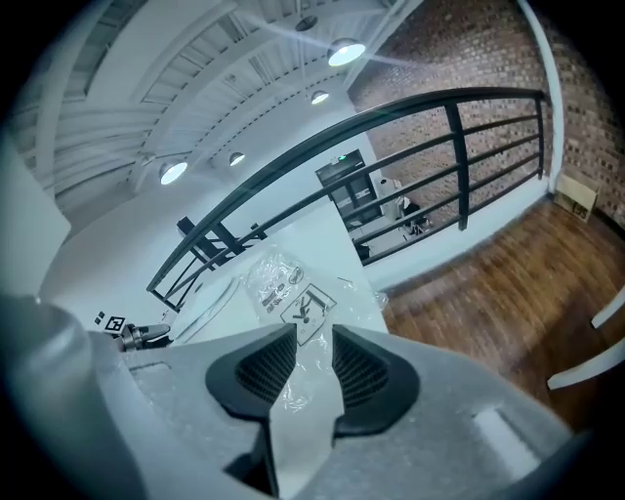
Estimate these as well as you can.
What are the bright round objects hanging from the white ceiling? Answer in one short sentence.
They are ceiling lamps.
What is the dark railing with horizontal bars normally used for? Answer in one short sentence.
It is used to keep people from falling over an edge.
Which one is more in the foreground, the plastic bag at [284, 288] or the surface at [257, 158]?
the plastic bag at [284, 288]
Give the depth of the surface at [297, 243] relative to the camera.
about 39.1 cm
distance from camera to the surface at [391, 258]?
about 111.0 cm
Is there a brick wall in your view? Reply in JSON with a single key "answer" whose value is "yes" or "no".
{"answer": "yes"}
